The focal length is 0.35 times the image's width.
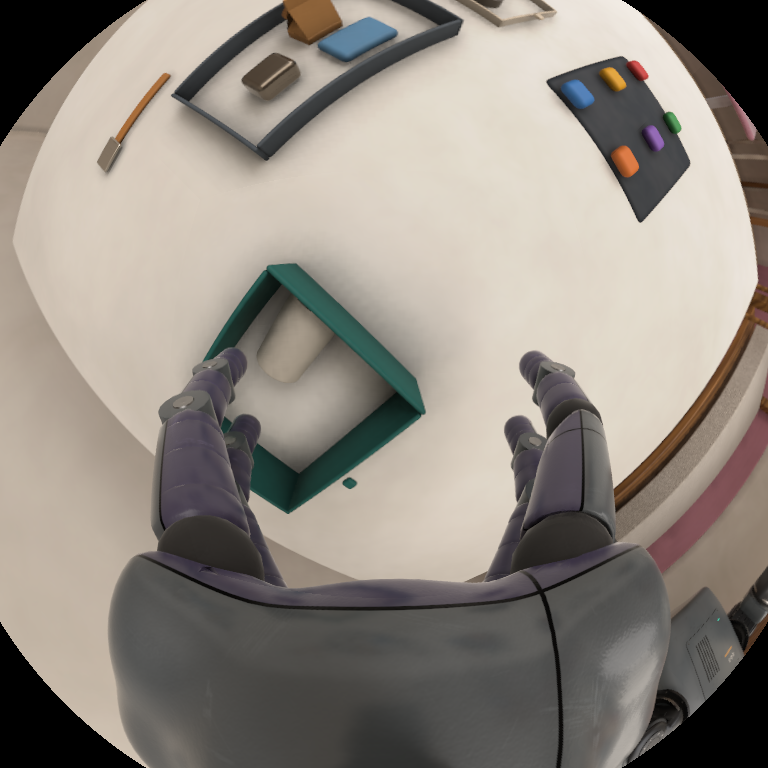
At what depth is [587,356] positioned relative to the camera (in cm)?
22.5

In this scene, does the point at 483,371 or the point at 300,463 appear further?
the point at 300,463

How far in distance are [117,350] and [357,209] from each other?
0.31 meters

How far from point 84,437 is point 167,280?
380mm

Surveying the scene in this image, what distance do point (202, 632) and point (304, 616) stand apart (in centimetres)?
1.4

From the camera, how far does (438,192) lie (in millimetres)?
166

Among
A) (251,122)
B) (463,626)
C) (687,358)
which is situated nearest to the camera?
(463,626)

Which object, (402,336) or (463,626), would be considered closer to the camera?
(463,626)

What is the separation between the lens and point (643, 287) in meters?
0.19

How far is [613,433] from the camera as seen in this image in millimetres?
273

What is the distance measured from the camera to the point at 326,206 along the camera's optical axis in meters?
0.17

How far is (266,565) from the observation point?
0.07 meters

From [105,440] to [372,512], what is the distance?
489mm

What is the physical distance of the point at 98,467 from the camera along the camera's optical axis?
25.9 cm

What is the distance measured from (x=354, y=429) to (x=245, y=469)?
13.6 centimetres

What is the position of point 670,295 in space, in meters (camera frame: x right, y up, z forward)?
(0.355, 0.110, 0.189)

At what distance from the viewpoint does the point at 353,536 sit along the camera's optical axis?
0.33 metres

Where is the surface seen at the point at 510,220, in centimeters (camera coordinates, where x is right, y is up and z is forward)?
(10.1, 13.0, 17.4)

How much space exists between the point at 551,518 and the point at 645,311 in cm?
32.7

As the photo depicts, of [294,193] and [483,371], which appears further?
[483,371]

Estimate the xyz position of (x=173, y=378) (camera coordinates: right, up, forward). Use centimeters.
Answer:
(-22.1, 0.6, 22.7)

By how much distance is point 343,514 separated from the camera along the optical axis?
1.020 feet

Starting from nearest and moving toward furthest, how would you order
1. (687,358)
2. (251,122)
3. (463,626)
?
(463,626) → (251,122) → (687,358)
